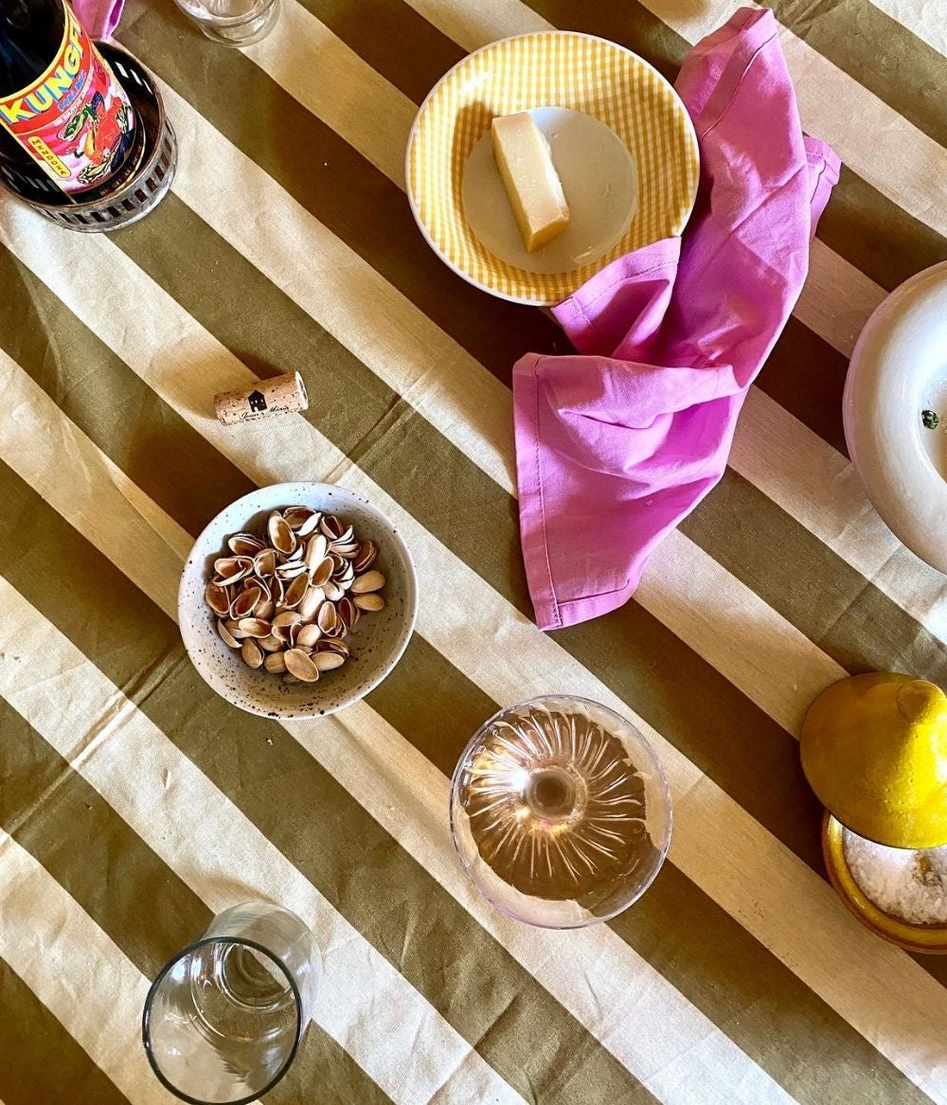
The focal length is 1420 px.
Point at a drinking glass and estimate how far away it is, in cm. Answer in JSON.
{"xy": [560, 812], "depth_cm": 66.7}
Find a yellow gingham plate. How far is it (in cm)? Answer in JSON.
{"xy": [544, 86], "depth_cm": 68.8}
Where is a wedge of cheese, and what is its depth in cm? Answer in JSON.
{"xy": [529, 179], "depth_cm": 67.2}
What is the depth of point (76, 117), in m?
0.62
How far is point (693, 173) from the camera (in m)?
0.67
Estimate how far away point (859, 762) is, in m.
0.63
